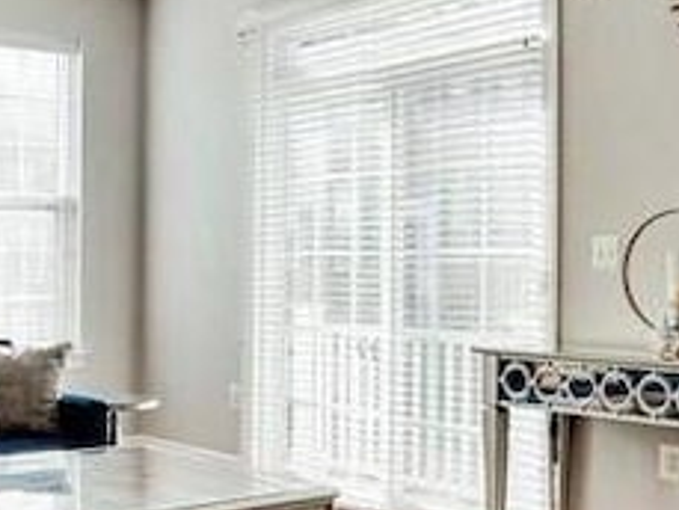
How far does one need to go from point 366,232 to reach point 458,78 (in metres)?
0.84

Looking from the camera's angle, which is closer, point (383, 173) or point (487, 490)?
point (487, 490)

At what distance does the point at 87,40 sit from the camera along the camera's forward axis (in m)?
6.47

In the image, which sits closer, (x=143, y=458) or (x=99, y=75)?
(x=143, y=458)

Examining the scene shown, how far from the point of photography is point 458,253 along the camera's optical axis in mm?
4870

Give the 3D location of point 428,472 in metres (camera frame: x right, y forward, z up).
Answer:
(0.36, 5.00, -0.89)

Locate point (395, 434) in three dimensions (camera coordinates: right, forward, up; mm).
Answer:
(234, 5161, -756)

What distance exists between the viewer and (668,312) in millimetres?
3846

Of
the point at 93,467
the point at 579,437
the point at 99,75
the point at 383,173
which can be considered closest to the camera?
the point at 93,467

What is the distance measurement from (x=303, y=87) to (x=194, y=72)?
93cm

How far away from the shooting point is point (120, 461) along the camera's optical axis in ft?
12.6

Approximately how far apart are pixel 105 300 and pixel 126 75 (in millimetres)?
1243

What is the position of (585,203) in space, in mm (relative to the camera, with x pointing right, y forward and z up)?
(875, 4391, 186)

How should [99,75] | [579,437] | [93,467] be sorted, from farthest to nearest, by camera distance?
[99,75] → [579,437] → [93,467]

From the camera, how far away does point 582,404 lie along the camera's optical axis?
12.7 feet

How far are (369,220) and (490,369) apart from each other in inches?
51.9

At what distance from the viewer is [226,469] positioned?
364 cm

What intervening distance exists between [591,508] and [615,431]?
0.97 feet

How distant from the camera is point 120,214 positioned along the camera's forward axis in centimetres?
662

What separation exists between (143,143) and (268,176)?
1.13 meters

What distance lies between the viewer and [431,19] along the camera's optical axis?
499cm

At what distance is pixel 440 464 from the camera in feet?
16.2
